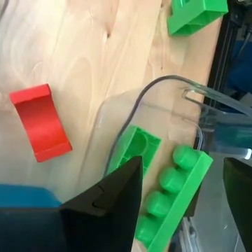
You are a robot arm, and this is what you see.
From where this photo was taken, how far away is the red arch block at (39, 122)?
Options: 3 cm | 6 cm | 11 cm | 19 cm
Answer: 19 cm
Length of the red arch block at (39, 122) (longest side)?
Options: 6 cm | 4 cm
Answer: 6 cm
